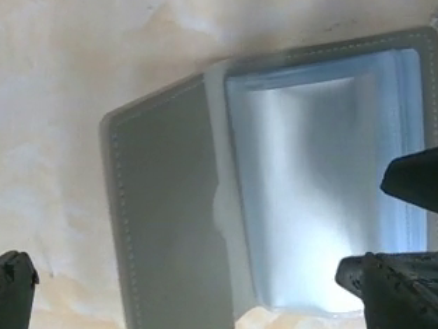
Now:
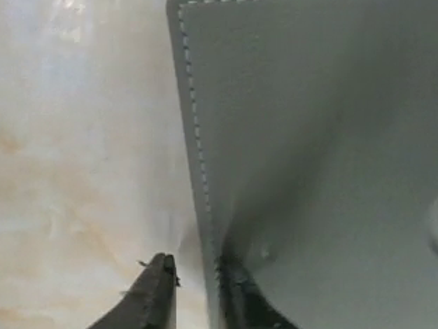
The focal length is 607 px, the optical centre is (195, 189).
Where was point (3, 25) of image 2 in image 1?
out of view
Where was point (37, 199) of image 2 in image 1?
out of view
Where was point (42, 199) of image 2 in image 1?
out of view
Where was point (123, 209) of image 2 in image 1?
out of view
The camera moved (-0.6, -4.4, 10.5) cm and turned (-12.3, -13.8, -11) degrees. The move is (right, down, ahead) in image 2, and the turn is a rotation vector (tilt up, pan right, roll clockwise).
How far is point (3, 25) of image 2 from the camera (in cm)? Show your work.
In image 1: out of view, so can't triangulate
Depth by eye ≈ 13.7 cm
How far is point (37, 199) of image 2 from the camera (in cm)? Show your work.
In image 1: out of view, so can't triangulate
Depth by eye ≈ 16.0 cm
